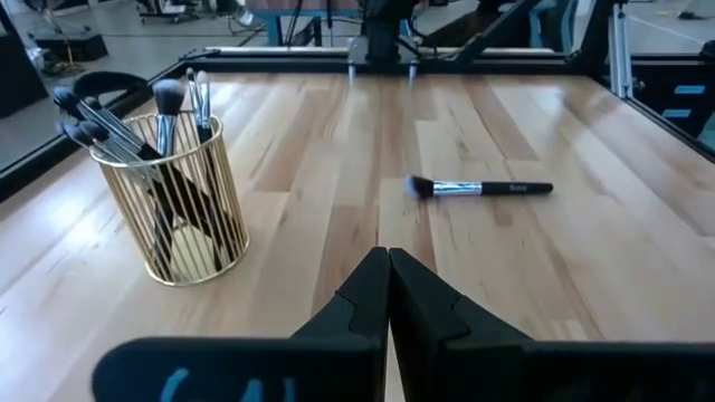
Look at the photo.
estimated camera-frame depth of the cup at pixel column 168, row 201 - 23.1 cm.
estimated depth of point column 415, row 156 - 40.6 cm.
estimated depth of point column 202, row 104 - 24.0 cm.
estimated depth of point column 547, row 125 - 46.6 cm.
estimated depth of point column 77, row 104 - 20.1 cm.
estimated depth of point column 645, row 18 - 343.5 cm.
